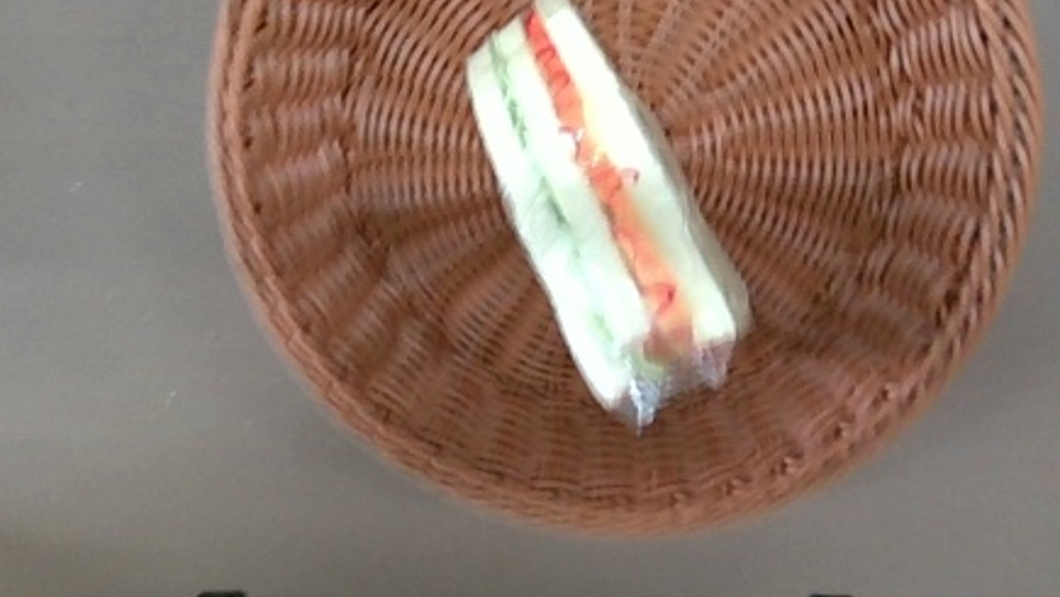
sandwich position in the image - (600,208)
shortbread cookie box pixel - not visible
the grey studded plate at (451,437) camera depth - not in this picture
basket position in the image - (868,1)
